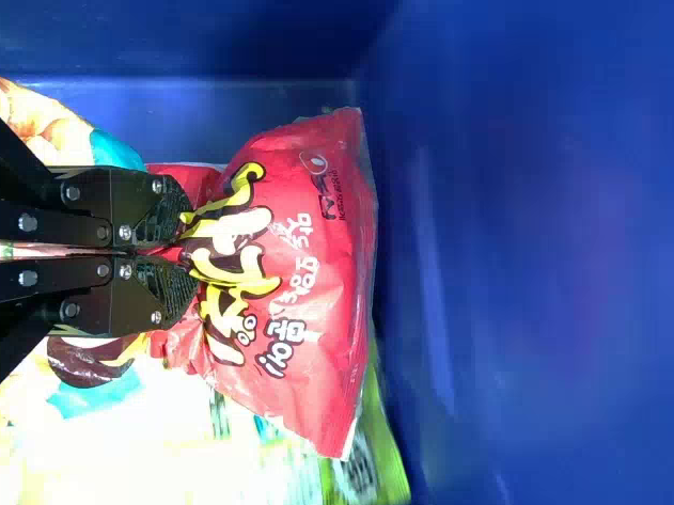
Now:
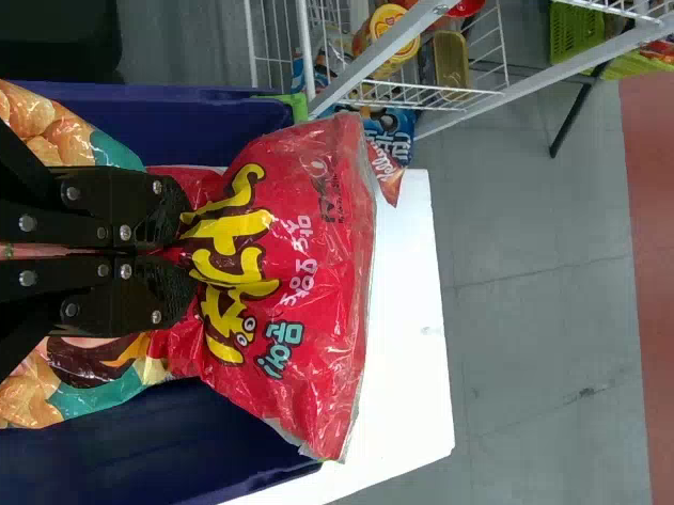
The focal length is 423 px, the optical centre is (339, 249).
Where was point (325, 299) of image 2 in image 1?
moved
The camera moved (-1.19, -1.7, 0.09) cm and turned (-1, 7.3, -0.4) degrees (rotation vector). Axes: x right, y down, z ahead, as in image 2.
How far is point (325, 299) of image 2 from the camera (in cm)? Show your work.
Match in image 1: it moved, so can't triangulate
Estimated depth ≈ 17.3 cm
